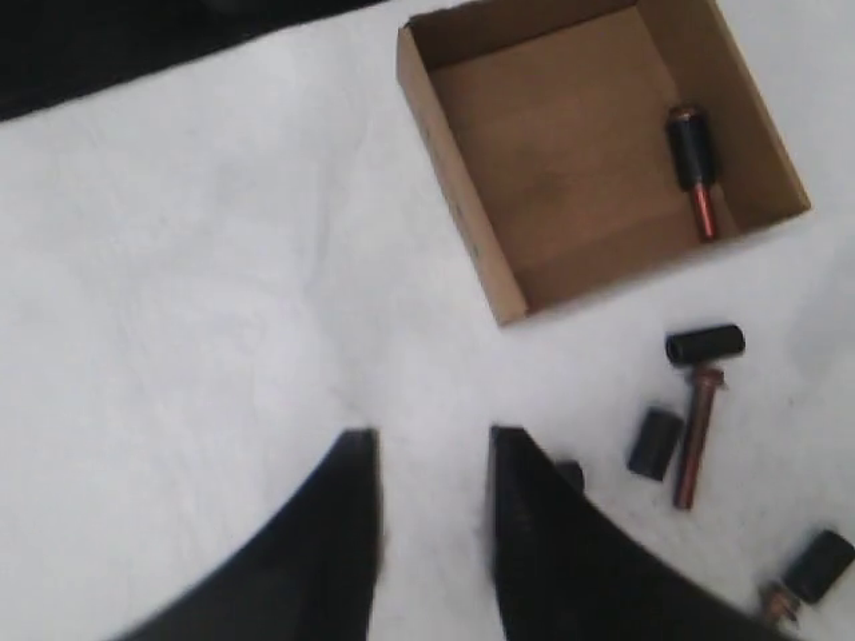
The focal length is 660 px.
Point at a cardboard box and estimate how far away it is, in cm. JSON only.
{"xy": [560, 147], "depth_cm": 35.8}
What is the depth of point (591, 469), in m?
0.335
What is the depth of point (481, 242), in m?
0.307
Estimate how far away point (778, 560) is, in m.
0.333
